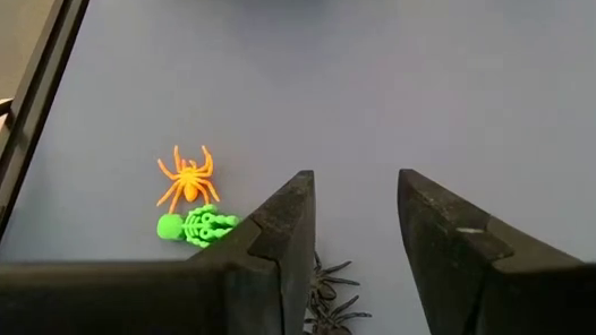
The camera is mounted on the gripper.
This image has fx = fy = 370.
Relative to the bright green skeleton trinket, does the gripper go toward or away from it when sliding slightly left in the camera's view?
Toward.
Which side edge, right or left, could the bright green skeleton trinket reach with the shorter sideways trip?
Left.
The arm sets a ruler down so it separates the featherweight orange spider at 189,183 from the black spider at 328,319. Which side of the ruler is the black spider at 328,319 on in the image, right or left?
Right.
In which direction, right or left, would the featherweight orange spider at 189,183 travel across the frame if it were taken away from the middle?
Left.
